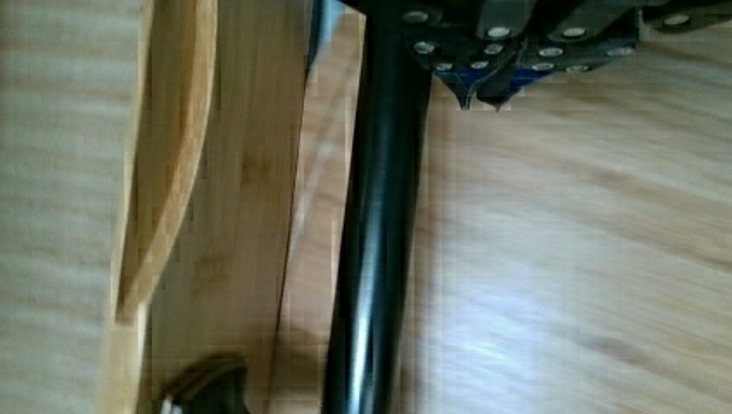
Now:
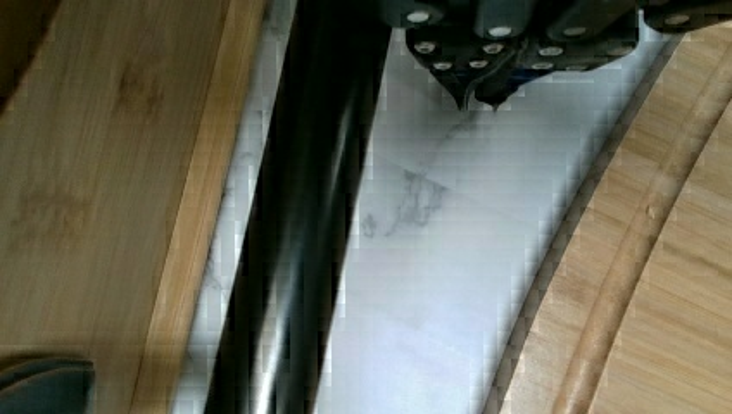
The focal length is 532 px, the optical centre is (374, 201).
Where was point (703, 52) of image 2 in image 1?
[348, 45]
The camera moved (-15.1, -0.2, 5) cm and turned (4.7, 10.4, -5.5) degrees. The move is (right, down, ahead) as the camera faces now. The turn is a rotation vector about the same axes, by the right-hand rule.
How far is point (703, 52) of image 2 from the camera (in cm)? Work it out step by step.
Match in image 1: (348, 45)
Lens distortion: small
With the camera's turn undone = (348, 45) rotated by (-4.7, -10.4, 5.5) degrees = (264, 82)
Disparity in x = 264 - 703 = -439 px
Pixels from centre = 264 - 374 = -110 px
Depth = (focal length × move right - pixels from centre × move ahead) / disparity = (532 × (-15.1) - (-110) × 5) / (-439) = (-8033.2 - (-550)) / (-439) = -7483.2 / (-439) = 17.0 cm
